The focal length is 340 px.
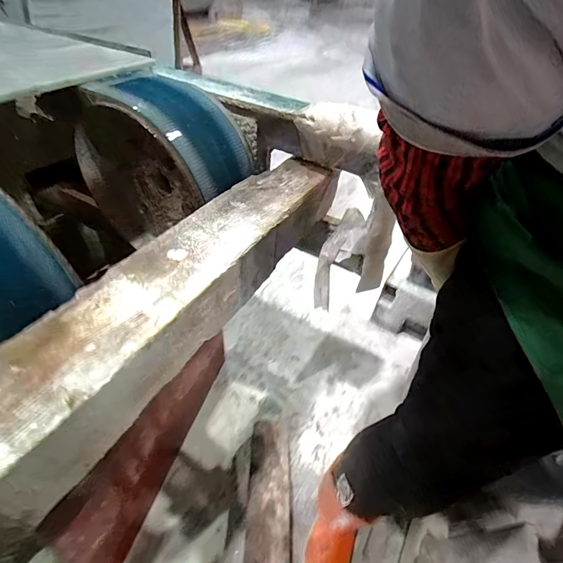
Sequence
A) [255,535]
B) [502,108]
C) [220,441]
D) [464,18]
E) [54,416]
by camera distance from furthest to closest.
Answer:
[220,441] > [255,535] > [54,416] > [502,108] > [464,18]

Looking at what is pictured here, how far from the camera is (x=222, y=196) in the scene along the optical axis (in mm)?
453

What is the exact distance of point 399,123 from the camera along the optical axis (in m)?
0.223

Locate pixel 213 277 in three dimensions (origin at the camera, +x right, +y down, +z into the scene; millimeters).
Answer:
(-70, -4, 351)

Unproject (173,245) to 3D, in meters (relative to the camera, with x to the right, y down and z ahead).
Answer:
(-0.119, -0.039, 0.375)

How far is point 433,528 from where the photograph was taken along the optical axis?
459 millimetres

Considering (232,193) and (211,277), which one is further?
(232,193)

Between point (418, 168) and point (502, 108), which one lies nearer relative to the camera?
point (502, 108)

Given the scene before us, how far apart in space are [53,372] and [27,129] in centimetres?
64.0

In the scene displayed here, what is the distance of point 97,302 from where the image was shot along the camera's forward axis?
0.314 meters

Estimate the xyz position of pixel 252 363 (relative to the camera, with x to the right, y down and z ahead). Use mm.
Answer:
(-85, 240, 1002)

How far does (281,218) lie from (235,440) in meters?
0.626

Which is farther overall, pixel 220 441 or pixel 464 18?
pixel 220 441

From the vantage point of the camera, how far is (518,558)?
1.218ft

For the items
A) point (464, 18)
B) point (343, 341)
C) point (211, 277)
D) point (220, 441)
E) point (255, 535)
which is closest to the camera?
point (464, 18)

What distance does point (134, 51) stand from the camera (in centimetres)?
54.4

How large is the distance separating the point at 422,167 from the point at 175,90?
0.375 m

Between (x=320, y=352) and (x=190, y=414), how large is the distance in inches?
16.28

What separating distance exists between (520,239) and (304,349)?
79.3 cm

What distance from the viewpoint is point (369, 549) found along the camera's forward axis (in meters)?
0.686

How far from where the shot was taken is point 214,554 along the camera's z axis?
2.245 ft

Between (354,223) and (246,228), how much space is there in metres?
0.243

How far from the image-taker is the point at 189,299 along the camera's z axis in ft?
1.076
